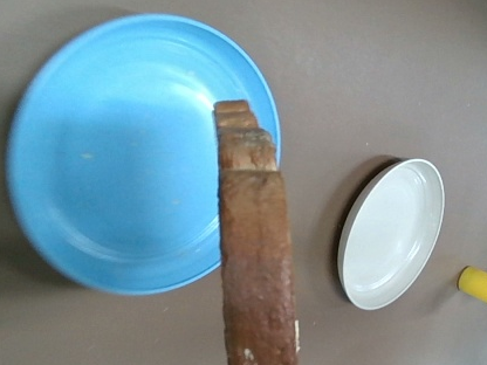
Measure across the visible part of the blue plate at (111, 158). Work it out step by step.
True size: about 20.0 cm
Edges: (67, 275), (207, 27)
Size in pixels = sqrt((207 - 67)^2 + (275 - 27)^2) = 285 px
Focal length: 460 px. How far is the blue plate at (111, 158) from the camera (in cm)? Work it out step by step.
Distance from the camera = focal length * true size / size in pixels = 460 * 20.0 / 285 = 32.3 cm
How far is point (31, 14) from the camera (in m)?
0.264
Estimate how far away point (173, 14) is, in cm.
32.1
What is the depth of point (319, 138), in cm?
46.2
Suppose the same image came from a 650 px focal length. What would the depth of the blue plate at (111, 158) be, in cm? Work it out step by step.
Distance from the camera = focal length * true size / size in pixels = 650 * 20.0 / 285 = 45.6 cm
